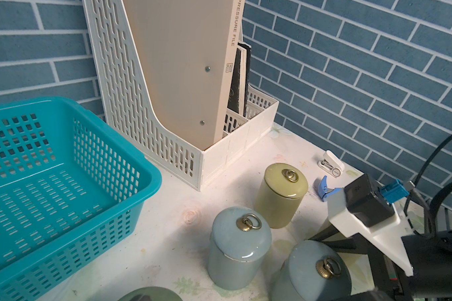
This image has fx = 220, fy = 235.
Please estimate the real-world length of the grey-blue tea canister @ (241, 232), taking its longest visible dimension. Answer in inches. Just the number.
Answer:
4.3
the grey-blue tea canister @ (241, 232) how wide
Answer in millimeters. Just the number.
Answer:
70
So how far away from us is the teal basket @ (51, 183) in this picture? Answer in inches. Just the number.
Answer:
14.5
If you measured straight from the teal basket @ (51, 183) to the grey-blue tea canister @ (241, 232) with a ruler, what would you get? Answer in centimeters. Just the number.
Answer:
33.7
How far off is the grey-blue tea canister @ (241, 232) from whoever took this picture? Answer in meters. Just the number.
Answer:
0.281
